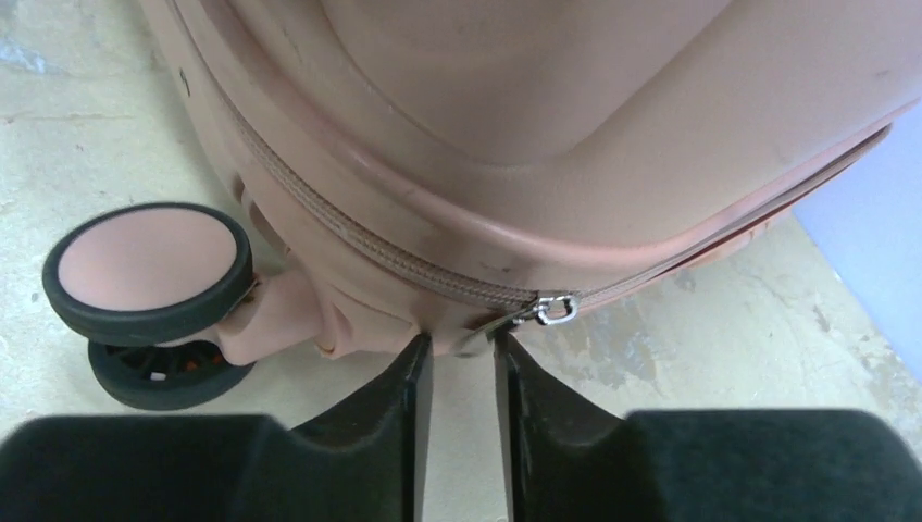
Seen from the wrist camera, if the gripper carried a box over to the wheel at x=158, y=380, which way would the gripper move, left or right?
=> left
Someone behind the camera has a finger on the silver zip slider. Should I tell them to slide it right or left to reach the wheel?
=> left
